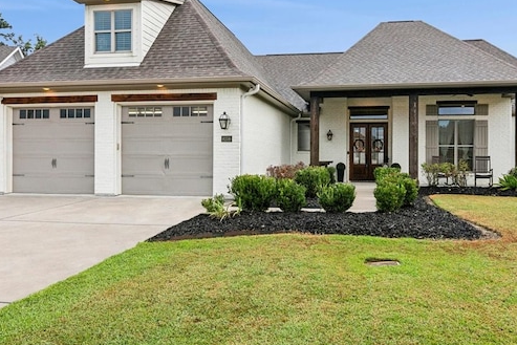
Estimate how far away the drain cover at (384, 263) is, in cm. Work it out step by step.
Endpoints: (365, 262), (399, 262)
Physical size ≈ 36.9 cm
Size in the image = 399 − 365 = 34 px
Focal length ≈ 410 px
Depth = focal length × physical size / size in the image = 410 × 36.9 / 34 = 445.0 cm
